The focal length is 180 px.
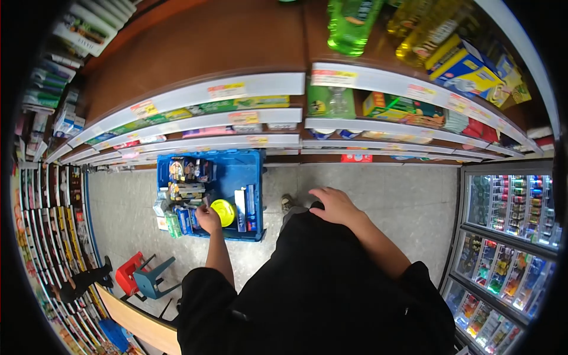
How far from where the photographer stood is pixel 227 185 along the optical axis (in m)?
1.084

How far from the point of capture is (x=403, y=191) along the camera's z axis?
5.143 feet

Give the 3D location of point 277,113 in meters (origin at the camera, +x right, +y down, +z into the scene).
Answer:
(-0.030, -0.153, 0.395)

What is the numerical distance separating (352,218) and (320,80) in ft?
1.123

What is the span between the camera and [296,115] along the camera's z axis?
39.4 cm

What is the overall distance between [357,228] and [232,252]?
61.24 inches

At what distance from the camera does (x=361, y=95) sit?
0.459 m

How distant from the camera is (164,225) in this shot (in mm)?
760

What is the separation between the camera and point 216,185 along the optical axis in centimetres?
109.0

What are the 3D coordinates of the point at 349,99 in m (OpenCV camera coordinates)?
(0.159, -0.220, 0.437)

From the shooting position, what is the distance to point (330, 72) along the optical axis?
8.54 inches

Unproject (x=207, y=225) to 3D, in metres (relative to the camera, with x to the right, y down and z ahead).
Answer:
(-0.317, 0.173, 0.630)

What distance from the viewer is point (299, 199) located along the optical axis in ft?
5.384

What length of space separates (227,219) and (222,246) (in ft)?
0.949

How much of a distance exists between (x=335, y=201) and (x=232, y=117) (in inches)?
13.11

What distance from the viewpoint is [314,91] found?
448 mm
